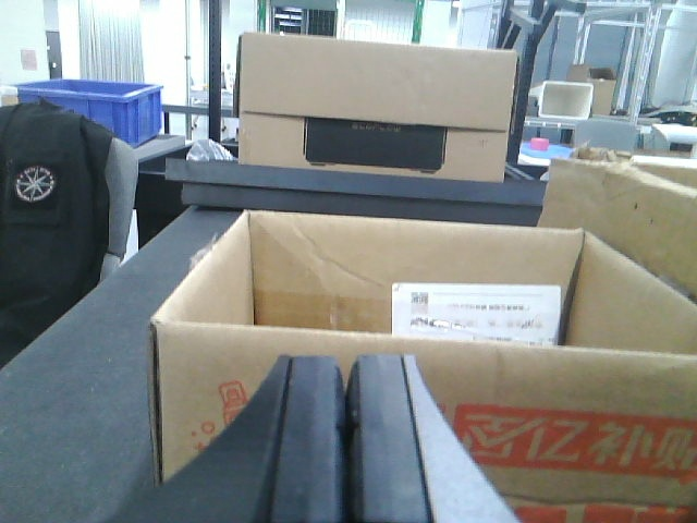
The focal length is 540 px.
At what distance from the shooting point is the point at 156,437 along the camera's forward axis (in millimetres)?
211

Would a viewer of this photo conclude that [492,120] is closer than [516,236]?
No

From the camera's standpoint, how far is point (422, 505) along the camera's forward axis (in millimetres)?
64

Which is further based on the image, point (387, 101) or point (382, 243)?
point (387, 101)

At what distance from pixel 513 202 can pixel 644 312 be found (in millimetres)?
700

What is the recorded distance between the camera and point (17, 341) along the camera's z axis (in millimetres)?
987

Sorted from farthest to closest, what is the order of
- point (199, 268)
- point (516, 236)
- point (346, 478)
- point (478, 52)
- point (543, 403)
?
point (478, 52) > point (516, 236) > point (199, 268) > point (543, 403) > point (346, 478)

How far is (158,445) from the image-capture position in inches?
8.48

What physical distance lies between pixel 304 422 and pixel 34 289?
3.478ft

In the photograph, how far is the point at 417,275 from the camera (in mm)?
316

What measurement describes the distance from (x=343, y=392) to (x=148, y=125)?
59.15 inches

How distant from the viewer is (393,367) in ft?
0.314

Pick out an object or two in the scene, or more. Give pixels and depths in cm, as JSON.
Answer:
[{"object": "blue bin", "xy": [93, 104], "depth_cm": 130.4}, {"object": "open tan box", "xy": [415, 326], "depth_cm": 31.7}, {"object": "black chair", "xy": [49, 229], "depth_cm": 100.1}]

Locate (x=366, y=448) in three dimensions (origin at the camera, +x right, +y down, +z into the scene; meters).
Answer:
(0.004, 0.029, 0.075)

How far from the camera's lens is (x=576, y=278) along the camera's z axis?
1.032 ft

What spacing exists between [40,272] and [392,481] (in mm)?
1073

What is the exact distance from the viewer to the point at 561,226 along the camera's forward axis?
14.12 inches

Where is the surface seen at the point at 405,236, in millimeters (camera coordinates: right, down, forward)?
(41, 0, 314)
